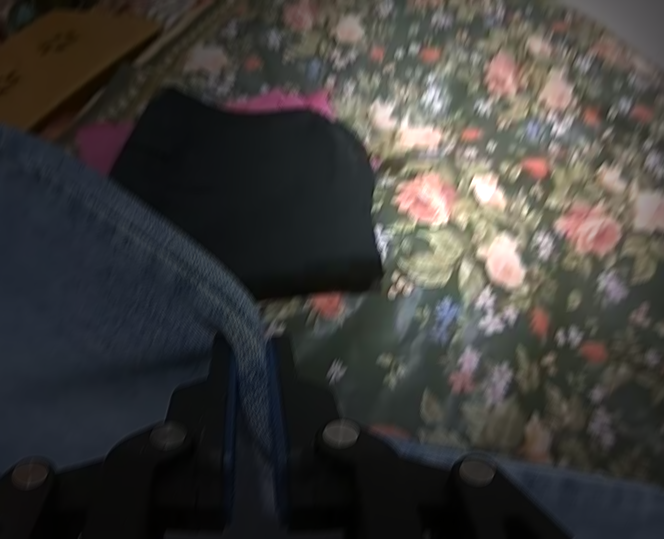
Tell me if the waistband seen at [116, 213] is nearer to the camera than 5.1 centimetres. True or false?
False.
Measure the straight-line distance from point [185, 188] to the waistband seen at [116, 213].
21.3 centimetres.
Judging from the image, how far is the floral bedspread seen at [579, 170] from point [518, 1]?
28.5 centimetres.
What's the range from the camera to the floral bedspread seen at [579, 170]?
37.9 centimetres.
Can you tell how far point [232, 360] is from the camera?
10.5 centimetres.
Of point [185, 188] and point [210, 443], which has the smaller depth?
Point [210, 443].
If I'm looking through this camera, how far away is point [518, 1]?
48.5 centimetres.
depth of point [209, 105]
40.2 centimetres.
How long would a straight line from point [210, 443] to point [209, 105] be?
39.3 centimetres.
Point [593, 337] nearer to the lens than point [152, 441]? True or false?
False.
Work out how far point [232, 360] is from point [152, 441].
3.6 centimetres.
